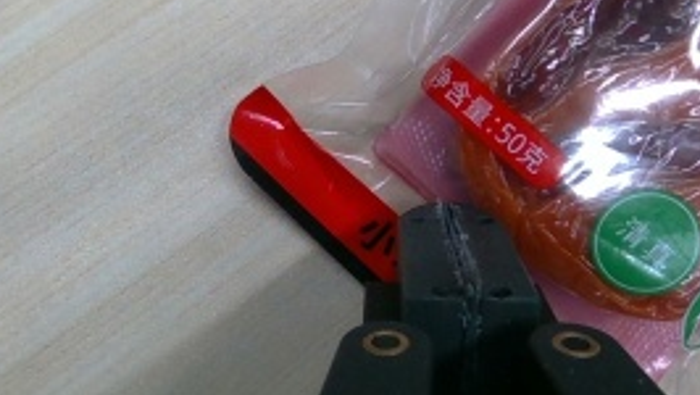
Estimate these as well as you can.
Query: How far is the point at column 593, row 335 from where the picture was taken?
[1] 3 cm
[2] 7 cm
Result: [2] 7 cm
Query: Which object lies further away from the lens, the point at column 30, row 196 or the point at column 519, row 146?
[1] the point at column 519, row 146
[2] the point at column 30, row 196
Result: [2] the point at column 30, row 196
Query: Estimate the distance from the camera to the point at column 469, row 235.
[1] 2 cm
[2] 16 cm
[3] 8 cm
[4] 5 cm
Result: [3] 8 cm
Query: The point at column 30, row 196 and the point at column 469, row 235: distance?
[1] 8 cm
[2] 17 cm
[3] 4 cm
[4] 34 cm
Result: [1] 8 cm
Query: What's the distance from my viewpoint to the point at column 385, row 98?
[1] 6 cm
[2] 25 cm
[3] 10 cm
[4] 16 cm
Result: [3] 10 cm
